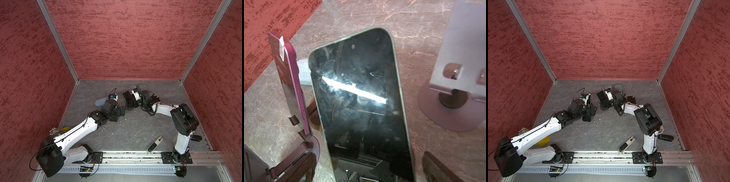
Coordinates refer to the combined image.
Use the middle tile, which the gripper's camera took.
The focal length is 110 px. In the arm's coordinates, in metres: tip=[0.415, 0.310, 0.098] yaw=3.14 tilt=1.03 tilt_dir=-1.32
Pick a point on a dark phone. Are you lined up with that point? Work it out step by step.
Dark phone: pixel (360, 102)
Spot straight below the gripper: (365, 159)
Gap right in the picture ≈ 0.009 m (measured parallel to the ground, though from here the point appears left of the landing spot)
Gap up in the picture ≈ 0.035 m
Picture right, in the arm's axes = (cos(yaw), sin(yaw)) = (cos(3.14), sin(3.14)) = (-1.000, 0.002)
Picture up, in the arm's axes = (-sin(yaw), cos(yaw)) = (-0.002, -1.000)
Move = gap right × picture right + gap up × picture up = 0.009 × (-1.000, 0.002) + 0.035 × (-0.002, -1.000) = (-0.009, -0.035) m
New position = tip + move = (0.415, 0.310) + (-0.009, -0.035) = (0.406, 0.275) m
Distance to move = √((-0.009)² + (-0.035)²) = 0.036 m
Lined up (within 0.02 m)? 0.036 ≥ 0.02, so no
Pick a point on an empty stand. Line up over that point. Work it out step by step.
Empty stand: pixel (477, 43)
Spot straight below the gripper: (365, 159)
Gap right in the picture ≈ 0.107 m
Gap up in the picture ≈ 0.080 m
Picture right, in the arm's axes = (cos(yaw), sin(yaw)) = (cos(3.14), sin(3.14)) = (-1.000, 0.002)
Picture up, in the arm's axes = (-sin(yaw), cos(yaw)) = (-0.002, -1.000)
Move = gap right × picture right + gap up × picture up = 0.107 × (-1.000, 0.002) + 0.080 × (-0.002, -1.000) = (-0.107, -0.080) m
New position = tip + move = (0.415, 0.310) + (-0.107, -0.080) = (0.308, 0.230) m
Distance to move = √((-0.107)² + (-0.080)²) = 0.134 m
Already lined up (within 0.02 m)? 0.134 ≥ 0.02, so no
